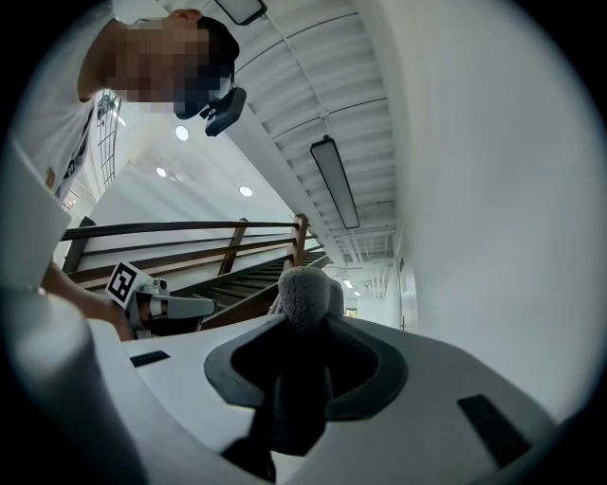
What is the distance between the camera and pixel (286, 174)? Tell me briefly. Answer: 5.2 ft.
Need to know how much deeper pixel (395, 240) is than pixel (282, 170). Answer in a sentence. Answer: I'd say 2.2 ft.
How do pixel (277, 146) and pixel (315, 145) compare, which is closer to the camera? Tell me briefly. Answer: Pixel (315, 145).
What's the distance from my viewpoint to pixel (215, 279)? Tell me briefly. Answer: Somewhere near 2.8 ft.
